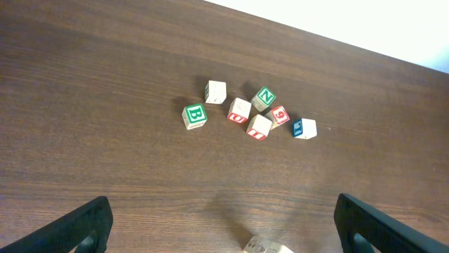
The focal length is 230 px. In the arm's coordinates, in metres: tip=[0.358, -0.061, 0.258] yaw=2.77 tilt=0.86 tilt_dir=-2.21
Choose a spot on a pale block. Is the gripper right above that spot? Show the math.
Pale block: pixel (240, 105)
Where the gripper would land: (169, 210)
Gap right in the image ≈ 0.102 m
Gap up in the image ≈ 0.172 m
Image right, in the arm's axes = (cos(yaw), sin(yaw)) = (cos(2.77), sin(2.77)) = (-0.932, 0.363)
Image up, in the arm's axes = (-sin(yaw), cos(yaw)) = (-0.363, -0.932)
Move = gap right · image right + gap up · image up = 0.102 · (-0.932, 0.363) + 0.172 · (-0.363, -0.932) = (-0.157, -0.123) m
Target = tip + move = (0.358, -0.061) + (-0.157, -0.123) = (0.201, -0.184) m
Length of the move = √((-0.157)² + (-0.123)²) = 0.199 m
Lined up (within 0.02 m)? 0.199 ≥ 0.02, so no
